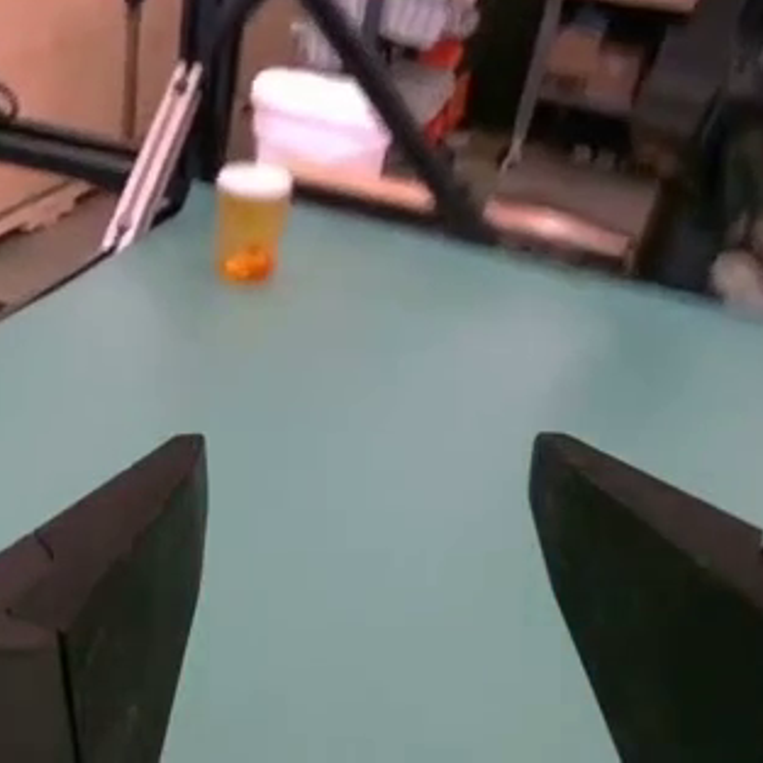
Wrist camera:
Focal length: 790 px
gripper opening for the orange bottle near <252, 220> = 41 millimetres
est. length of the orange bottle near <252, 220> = 75 millimetres
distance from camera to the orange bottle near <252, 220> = 482 millimetres
